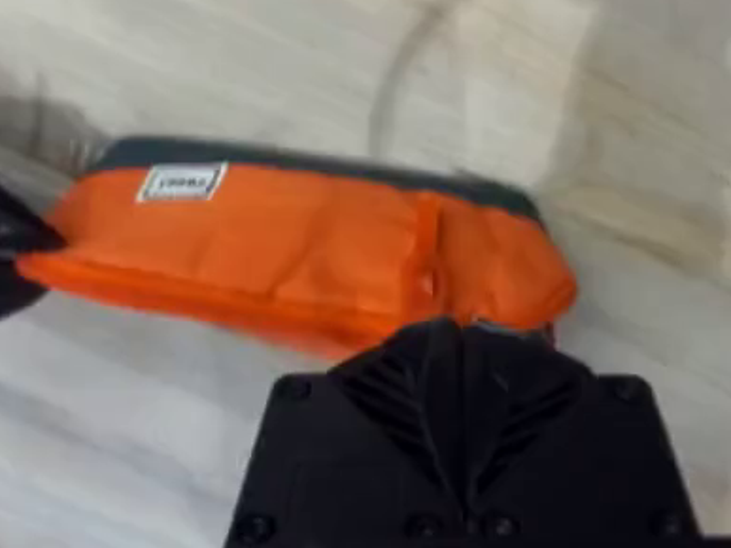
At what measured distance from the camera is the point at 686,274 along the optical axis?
0.313 m

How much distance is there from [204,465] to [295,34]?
0.810 ft

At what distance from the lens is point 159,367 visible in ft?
1.310

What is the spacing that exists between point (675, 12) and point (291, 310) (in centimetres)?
20.1

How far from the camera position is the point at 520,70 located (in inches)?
11.93

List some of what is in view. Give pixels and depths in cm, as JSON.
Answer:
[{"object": "pouch", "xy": [288, 244], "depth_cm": 27.5}]

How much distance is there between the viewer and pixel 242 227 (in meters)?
0.282

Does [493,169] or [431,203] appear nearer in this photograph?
[431,203]

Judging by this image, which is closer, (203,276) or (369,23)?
(203,276)

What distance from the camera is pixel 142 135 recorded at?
0.356 meters

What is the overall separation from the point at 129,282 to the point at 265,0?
0.142m

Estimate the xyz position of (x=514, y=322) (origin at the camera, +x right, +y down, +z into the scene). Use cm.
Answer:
(5.6, 1.8, 25.6)

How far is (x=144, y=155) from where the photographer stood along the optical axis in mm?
334

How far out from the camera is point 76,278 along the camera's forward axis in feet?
0.897

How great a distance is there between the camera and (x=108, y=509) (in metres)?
0.442

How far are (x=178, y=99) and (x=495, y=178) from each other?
15.6 centimetres

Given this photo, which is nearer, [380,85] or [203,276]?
[203,276]

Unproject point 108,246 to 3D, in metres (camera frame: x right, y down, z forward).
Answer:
(-0.098, -0.010, 0.284)
